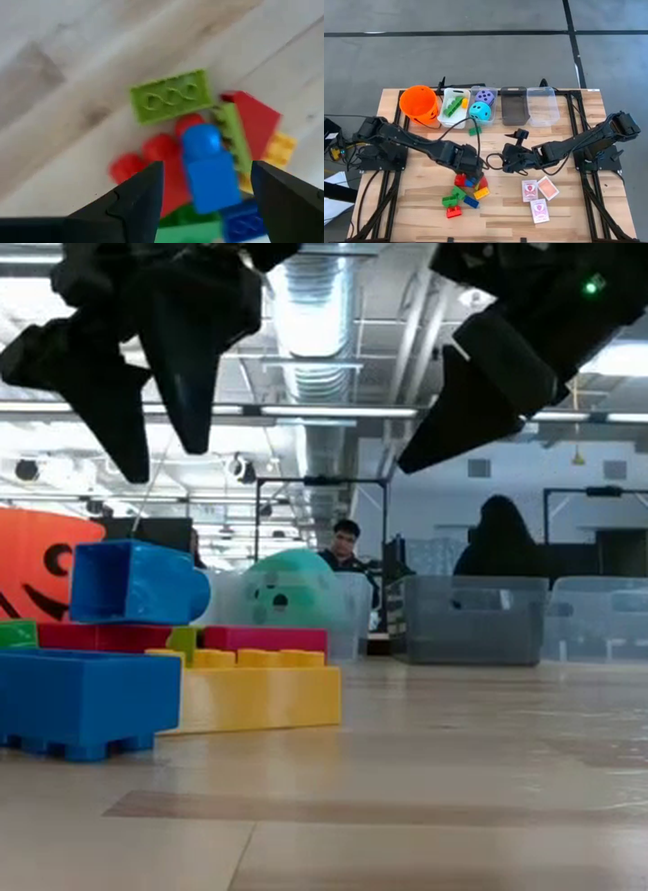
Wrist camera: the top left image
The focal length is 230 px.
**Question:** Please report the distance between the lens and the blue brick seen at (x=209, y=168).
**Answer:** around 16.2 centimetres

